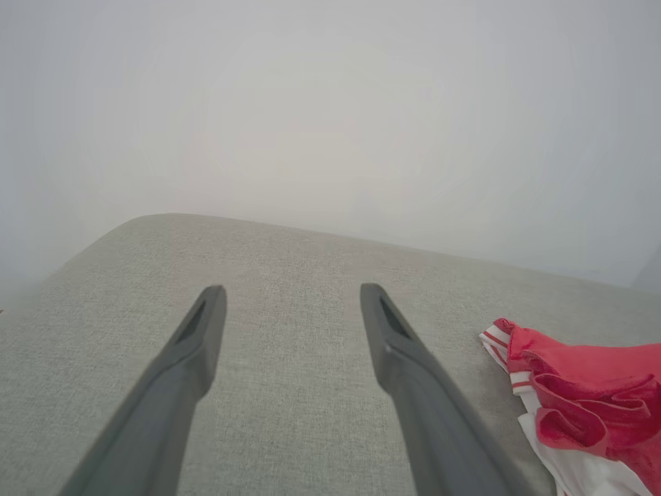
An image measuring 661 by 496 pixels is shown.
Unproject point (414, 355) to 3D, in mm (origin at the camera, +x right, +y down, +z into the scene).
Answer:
(18, 23, 74)

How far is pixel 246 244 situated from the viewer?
1.296ft

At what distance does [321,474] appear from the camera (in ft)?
0.676

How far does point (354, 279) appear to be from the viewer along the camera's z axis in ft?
1.177

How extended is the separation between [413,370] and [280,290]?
26.7cm

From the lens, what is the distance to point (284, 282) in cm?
34.2

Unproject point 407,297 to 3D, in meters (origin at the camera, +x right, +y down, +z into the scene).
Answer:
(0.075, 0.049, 0.342)

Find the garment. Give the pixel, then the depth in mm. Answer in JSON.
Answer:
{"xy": [630, 406], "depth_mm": 213}

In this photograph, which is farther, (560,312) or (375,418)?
(560,312)

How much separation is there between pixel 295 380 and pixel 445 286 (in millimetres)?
192

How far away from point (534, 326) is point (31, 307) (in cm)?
45.8

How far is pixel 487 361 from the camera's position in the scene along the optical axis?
29.0cm

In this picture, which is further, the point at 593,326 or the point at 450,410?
the point at 593,326

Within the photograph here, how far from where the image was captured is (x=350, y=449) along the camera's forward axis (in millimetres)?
220

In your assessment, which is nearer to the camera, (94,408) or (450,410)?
(450,410)

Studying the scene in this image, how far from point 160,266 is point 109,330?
0.300 ft

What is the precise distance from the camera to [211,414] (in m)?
0.221

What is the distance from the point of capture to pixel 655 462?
20.8 centimetres
